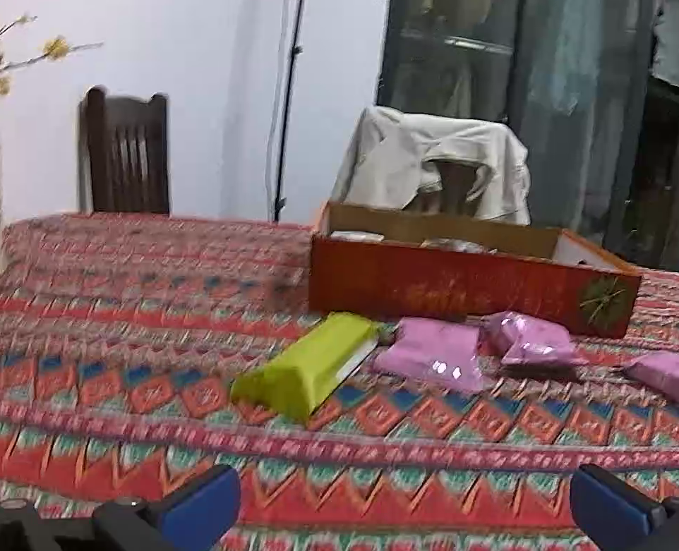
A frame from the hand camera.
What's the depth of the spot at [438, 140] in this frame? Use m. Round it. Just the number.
1.4
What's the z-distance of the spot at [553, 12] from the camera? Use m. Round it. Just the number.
2.0
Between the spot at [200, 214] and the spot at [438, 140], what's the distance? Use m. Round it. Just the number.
0.9
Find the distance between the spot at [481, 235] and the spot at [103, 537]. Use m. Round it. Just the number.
0.6
